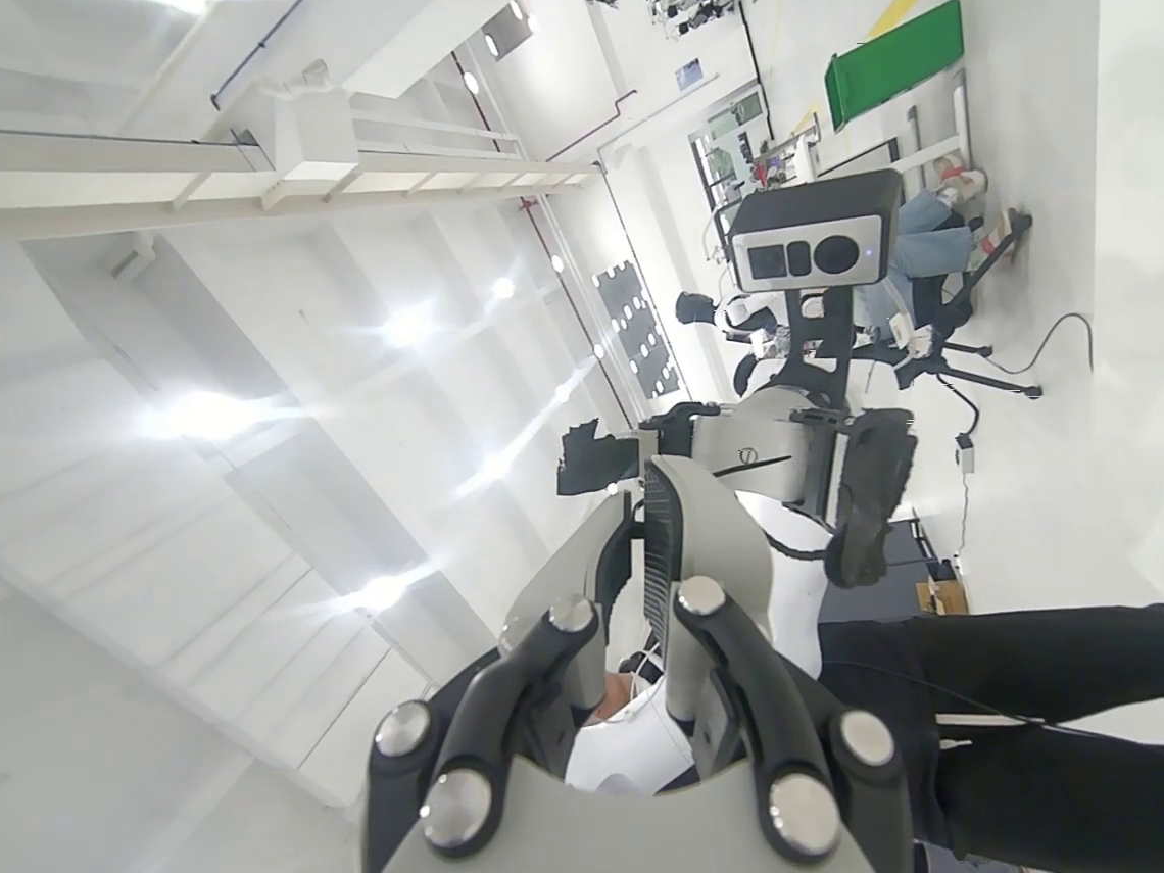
* **the green bin width (meters):** 0.23
* **the green bin z-depth (meters):** 1.78
